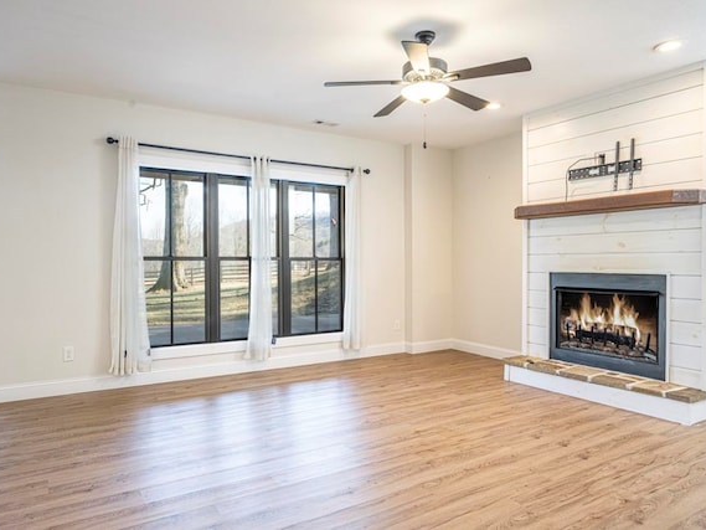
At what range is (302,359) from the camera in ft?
18.6

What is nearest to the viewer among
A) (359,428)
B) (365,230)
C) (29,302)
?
(359,428)

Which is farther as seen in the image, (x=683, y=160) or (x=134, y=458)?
(x=683, y=160)

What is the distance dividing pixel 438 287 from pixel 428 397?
2539 mm

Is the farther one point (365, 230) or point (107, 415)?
point (365, 230)

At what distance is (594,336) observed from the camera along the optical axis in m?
4.57

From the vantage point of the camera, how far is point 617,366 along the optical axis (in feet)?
14.2

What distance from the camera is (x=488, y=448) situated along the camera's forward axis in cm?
315

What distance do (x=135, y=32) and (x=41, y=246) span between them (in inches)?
87.5

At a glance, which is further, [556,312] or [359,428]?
[556,312]

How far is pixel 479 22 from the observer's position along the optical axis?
3119mm

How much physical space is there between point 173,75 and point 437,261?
13.4 feet

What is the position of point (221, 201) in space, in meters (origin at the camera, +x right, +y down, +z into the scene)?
(-1.46, -0.70, 5.25)

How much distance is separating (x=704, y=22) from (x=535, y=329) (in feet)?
9.66

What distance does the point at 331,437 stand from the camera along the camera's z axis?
3329 mm

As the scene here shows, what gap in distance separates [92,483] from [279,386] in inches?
86.6

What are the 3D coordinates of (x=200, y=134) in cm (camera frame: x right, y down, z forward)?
(-161, -138, 500)

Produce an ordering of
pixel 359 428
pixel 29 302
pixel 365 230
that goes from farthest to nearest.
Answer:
pixel 365 230 → pixel 29 302 → pixel 359 428

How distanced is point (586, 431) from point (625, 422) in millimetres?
424

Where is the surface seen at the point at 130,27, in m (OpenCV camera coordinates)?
(-1.47, -1.57, 3.12)

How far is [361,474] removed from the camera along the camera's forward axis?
2.73 metres

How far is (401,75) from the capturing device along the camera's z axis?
3998 millimetres

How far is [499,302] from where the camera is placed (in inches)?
240
